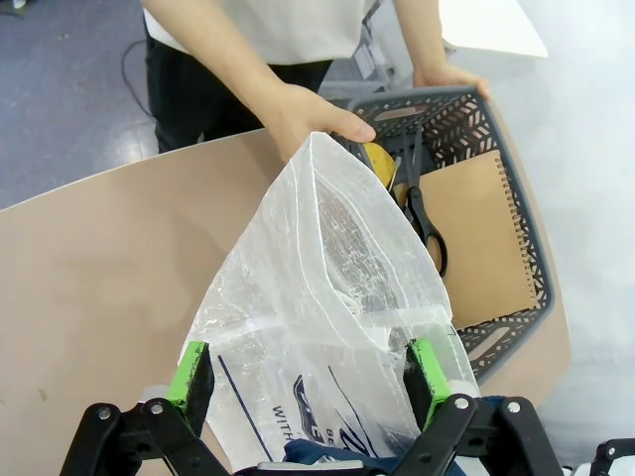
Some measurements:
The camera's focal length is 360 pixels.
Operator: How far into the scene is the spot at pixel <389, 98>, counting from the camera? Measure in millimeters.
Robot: ~327 mm
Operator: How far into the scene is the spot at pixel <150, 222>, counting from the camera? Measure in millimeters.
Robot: ~338 mm
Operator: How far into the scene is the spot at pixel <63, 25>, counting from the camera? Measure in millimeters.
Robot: ~986 mm
